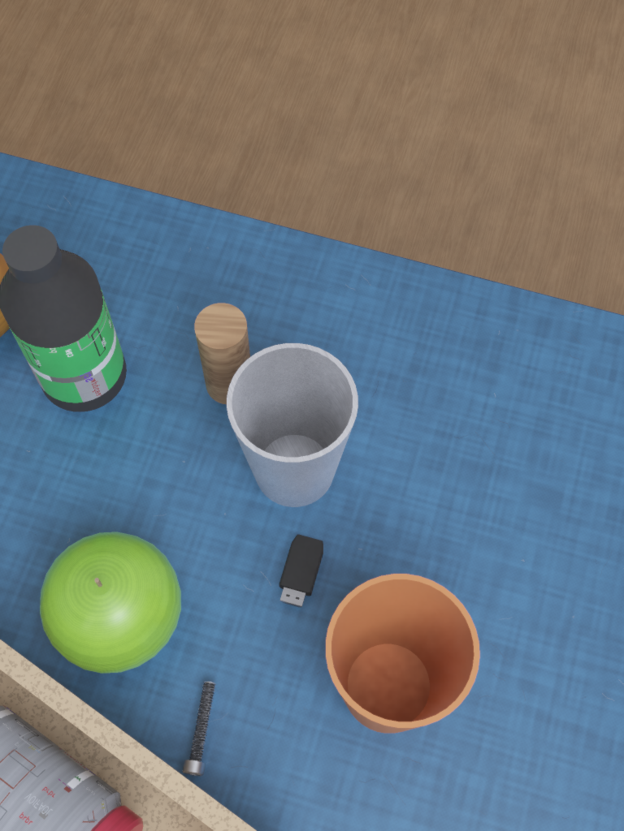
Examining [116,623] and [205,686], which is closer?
[116,623]

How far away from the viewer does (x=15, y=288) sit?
61.5 cm

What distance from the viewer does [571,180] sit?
1.559 m

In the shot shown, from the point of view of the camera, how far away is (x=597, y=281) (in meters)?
1.491

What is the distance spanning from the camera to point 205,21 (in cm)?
167.9

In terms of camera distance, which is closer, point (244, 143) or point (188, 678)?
point (188, 678)

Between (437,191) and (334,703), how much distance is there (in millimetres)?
1041

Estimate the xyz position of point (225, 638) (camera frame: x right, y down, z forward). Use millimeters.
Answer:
(-53, 137, 665)

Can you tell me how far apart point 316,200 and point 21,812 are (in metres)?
1.133

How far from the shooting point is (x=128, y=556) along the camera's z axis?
61.4 cm

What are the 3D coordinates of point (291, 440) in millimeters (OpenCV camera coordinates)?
(-14, 16, 715)

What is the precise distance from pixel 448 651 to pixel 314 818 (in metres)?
0.127

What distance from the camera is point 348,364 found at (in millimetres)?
742

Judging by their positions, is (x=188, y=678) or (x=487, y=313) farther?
(x=487, y=313)

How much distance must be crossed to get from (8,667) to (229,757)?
143mm

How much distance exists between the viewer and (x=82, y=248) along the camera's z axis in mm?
779

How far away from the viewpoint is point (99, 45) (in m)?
1.658
